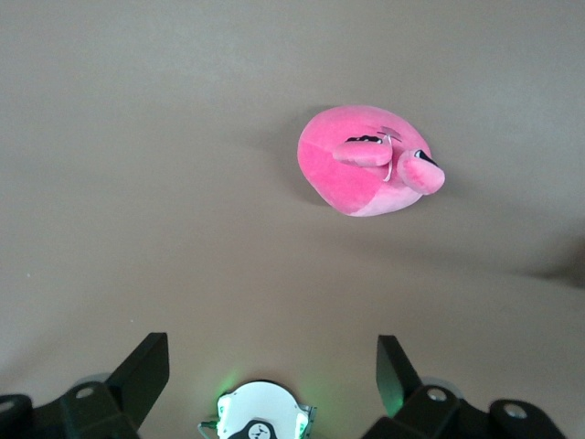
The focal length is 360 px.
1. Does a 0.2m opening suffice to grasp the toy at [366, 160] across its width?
yes
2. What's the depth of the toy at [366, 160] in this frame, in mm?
375mm
